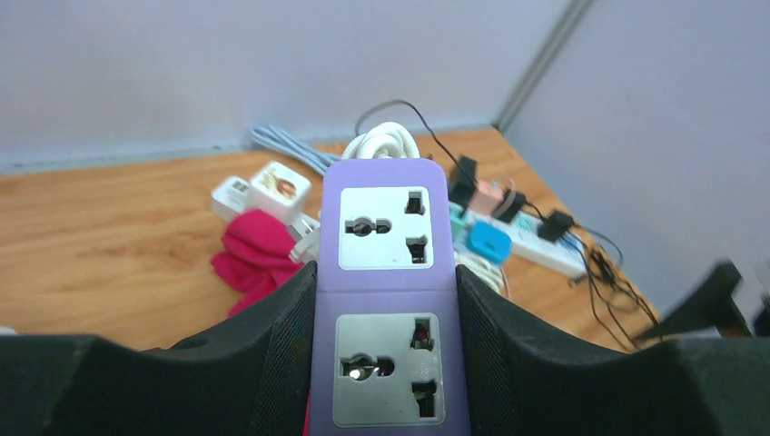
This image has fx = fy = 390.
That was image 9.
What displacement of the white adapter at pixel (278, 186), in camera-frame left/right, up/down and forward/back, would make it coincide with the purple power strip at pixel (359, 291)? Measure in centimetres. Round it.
right by 12 centimeters, then down by 6 centimeters, then back by 31 centimeters
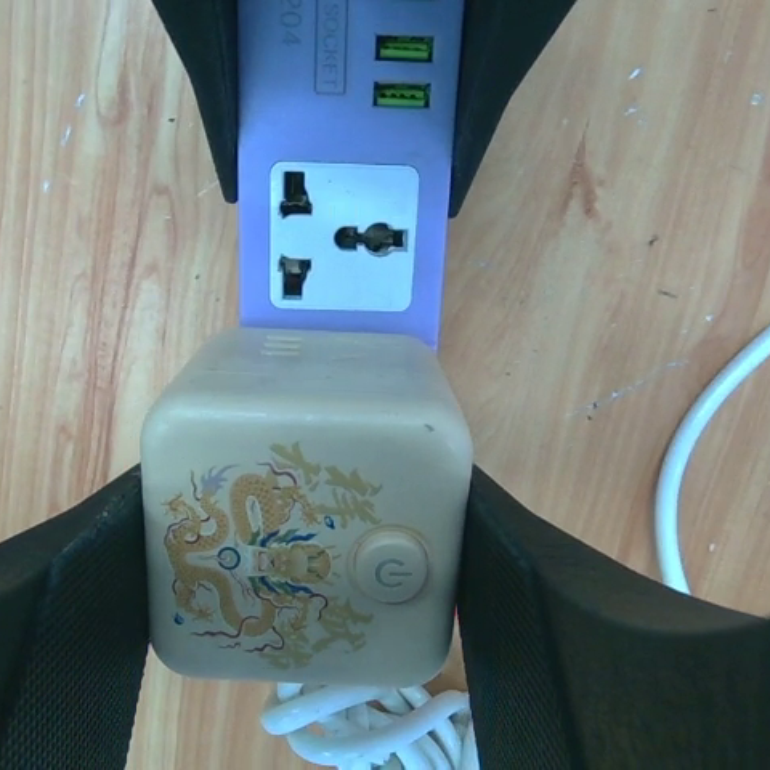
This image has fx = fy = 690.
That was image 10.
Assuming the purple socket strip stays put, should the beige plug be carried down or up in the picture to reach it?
up
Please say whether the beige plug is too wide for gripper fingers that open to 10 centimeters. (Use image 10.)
no
